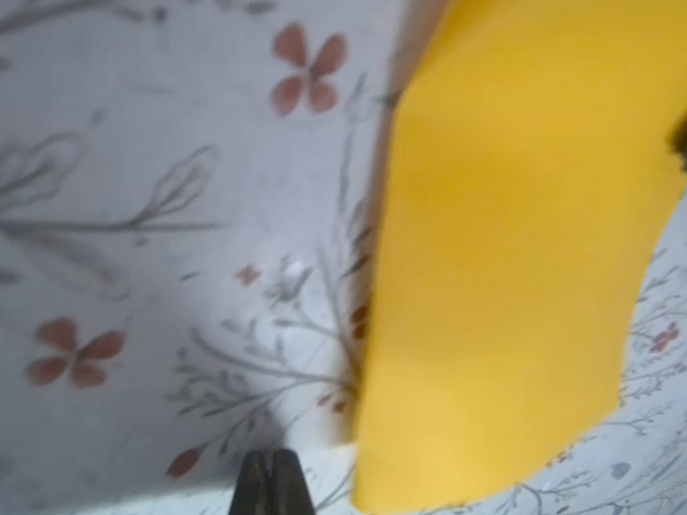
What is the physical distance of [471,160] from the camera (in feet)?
0.261

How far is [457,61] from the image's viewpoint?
68 mm

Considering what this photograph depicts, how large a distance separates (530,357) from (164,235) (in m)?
0.106

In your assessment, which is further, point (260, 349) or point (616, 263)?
point (616, 263)

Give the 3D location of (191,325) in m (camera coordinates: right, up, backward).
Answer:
(-0.027, -0.011, -0.069)

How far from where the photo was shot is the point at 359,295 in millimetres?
85

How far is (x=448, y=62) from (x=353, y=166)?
2.1 centimetres

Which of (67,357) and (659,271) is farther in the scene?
(659,271)

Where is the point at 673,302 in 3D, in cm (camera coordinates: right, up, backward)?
(10.7, -1.3, -15.9)

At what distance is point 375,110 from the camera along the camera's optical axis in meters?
0.066

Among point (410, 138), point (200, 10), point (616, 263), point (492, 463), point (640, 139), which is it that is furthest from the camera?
point (492, 463)

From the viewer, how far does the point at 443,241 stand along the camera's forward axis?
0.087 meters

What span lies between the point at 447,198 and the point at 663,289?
0.108 m

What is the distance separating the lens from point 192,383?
0.245 feet

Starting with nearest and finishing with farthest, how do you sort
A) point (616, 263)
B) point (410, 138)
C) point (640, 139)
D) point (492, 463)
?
point (410, 138) < point (640, 139) < point (616, 263) < point (492, 463)

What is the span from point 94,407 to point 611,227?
0.122 metres

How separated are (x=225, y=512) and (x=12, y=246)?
79mm

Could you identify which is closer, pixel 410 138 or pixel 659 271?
pixel 410 138

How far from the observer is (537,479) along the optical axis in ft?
0.612

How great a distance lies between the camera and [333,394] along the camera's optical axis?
97mm

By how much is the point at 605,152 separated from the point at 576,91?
0.069ft

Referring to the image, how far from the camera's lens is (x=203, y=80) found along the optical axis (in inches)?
2.02

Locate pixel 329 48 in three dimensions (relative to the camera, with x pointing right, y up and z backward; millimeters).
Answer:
(-3, 28, -58)
